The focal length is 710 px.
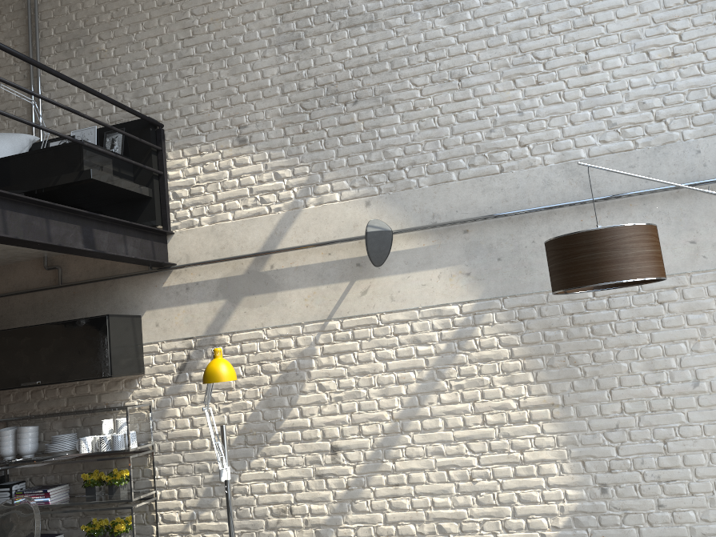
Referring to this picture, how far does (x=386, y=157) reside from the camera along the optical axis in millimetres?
4753

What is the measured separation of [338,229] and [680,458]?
250 cm

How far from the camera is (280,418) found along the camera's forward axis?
4.82 metres

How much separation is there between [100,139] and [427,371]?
2.98 m

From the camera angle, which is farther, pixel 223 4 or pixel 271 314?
pixel 223 4

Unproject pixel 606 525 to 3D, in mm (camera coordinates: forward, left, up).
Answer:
(4171, -1439, -1486)

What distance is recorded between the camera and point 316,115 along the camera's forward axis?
493cm

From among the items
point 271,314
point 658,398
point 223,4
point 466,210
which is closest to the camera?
point 658,398

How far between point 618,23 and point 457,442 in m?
2.82

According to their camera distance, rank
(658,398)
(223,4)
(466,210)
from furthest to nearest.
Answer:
(223,4) > (466,210) > (658,398)

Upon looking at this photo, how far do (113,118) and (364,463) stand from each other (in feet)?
10.5

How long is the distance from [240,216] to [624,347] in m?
2.69

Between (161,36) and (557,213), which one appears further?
(161,36)

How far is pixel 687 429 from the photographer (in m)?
4.08

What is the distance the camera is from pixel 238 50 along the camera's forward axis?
5150 millimetres

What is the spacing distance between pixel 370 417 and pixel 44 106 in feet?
11.7

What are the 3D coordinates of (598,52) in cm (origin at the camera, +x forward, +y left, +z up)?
(440, -152, 136)

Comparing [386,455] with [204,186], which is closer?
[386,455]

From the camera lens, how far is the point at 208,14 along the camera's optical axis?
5260 mm

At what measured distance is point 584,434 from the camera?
14.0ft

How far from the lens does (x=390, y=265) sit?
4.68 meters

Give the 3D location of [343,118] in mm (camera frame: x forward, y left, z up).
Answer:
(4863, 100, 1037)

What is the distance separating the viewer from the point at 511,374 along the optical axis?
4.40m
